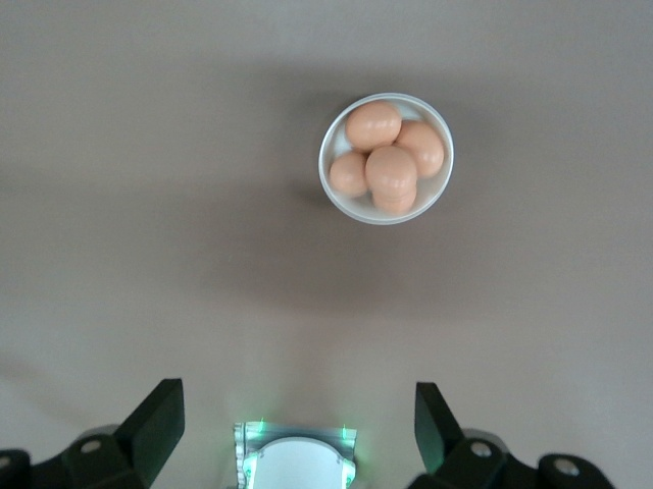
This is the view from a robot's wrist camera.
The separation between the fingertips and the bowl at (x=386, y=218) measures 24 cm.
